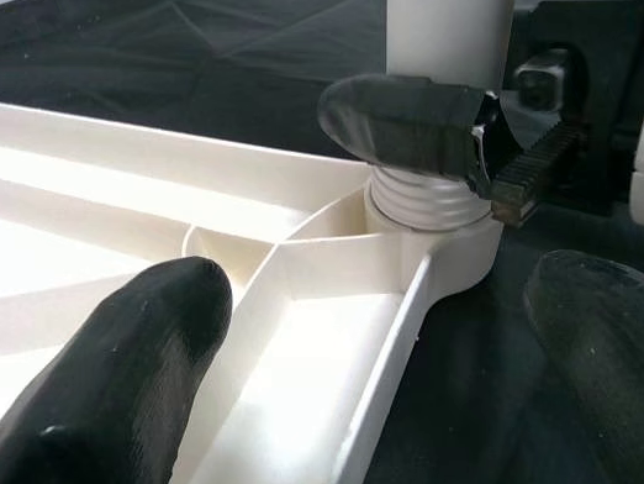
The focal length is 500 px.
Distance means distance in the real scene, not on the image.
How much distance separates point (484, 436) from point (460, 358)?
27 millimetres

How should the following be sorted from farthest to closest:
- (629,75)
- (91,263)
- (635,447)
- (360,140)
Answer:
(91,263)
(360,140)
(629,75)
(635,447)

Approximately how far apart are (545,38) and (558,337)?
0.247 feet

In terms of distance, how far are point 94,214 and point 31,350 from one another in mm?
59

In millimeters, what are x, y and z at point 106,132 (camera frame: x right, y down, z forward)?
(-98, -50, 231)

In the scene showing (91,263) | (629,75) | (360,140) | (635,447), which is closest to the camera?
(635,447)

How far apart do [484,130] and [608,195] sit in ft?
0.12

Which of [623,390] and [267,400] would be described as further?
[267,400]

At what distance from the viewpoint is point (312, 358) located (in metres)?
0.16

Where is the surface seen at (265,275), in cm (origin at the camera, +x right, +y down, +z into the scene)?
(-1.8, 1.1, 16.4)

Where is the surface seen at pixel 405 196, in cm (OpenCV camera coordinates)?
(2.5, -1.4, 15.3)

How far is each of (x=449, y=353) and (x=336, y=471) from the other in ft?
0.22

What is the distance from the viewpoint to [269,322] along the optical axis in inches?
6.65

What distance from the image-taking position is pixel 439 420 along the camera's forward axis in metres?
0.15

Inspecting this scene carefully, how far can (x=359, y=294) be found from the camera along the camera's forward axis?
0.18m

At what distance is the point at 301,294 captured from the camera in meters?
0.18

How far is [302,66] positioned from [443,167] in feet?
0.75

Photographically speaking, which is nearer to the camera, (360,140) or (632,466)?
(632,466)

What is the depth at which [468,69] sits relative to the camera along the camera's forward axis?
13.2cm

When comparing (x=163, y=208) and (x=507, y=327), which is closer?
(x=507, y=327)

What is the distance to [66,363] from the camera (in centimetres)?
6.3

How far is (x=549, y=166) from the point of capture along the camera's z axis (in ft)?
0.39

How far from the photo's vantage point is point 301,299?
180mm
